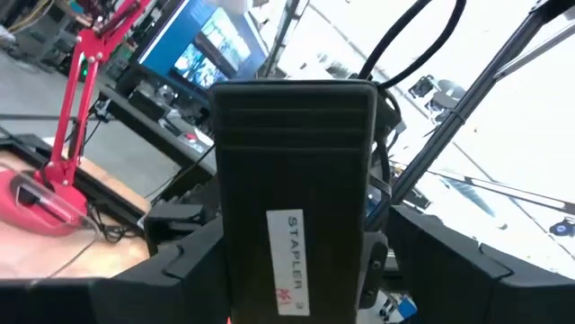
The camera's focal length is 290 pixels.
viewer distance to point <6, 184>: 45.3 cm
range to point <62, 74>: 417.9 cm
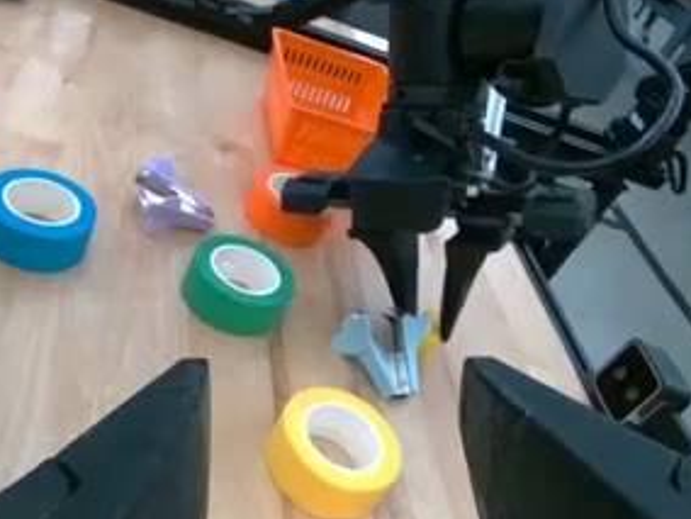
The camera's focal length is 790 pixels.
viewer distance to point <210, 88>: 66.9 cm
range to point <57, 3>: 67.3 cm
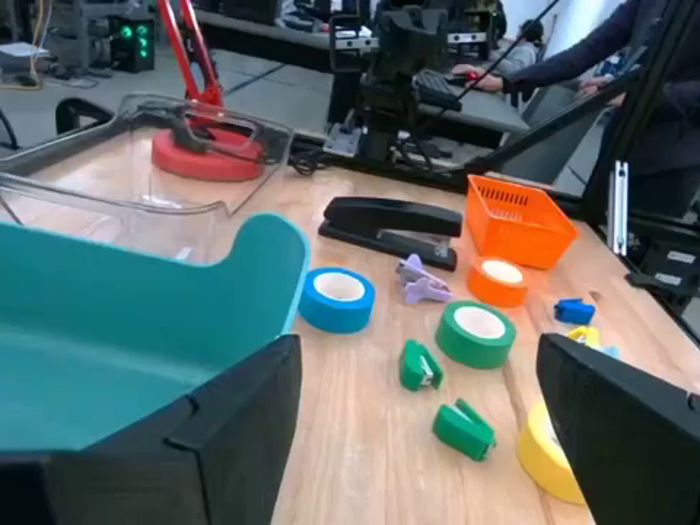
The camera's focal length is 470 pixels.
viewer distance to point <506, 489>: 27.3 cm
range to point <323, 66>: 102.6 cm
